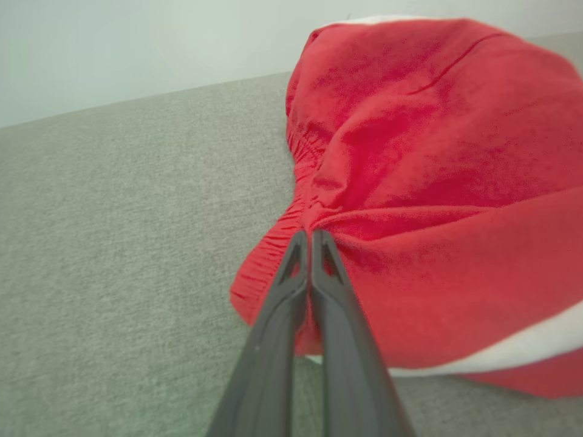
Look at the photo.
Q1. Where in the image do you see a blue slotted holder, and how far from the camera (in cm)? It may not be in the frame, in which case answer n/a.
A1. n/a

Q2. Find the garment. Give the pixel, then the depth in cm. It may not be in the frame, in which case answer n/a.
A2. (462, 152), 13 centimetres

